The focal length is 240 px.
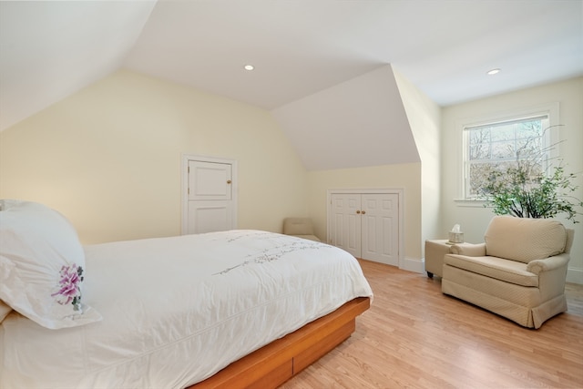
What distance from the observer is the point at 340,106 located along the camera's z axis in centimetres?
350

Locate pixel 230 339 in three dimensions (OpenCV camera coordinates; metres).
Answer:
(-0.29, 0.69, 1.14)

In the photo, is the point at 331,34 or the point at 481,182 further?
the point at 481,182

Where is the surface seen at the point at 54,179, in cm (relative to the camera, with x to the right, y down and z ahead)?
(-245, -15, 247)

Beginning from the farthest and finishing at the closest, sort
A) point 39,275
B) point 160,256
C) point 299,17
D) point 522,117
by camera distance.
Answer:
point 522,117 → point 299,17 → point 160,256 → point 39,275

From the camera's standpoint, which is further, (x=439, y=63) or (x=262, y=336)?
(x=439, y=63)

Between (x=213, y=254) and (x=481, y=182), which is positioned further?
(x=481, y=182)

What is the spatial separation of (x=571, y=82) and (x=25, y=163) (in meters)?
6.21

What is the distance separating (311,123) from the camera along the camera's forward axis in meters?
4.02

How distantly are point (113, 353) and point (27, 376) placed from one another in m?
0.21

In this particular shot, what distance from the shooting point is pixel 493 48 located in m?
2.40

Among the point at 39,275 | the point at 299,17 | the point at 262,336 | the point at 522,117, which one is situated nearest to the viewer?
the point at 39,275

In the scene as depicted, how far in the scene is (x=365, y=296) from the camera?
1904mm

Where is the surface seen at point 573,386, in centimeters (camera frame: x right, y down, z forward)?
(166, 113, 140)

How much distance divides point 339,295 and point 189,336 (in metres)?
1.04

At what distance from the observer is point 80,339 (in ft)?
2.68

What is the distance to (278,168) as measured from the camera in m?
4.46

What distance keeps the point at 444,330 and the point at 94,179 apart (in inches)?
149

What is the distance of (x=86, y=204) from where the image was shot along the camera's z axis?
2.62 meters

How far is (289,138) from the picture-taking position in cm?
459

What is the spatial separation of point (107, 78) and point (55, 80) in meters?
0.92

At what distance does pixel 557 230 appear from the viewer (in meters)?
2.31

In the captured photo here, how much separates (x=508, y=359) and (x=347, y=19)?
2.81 meters
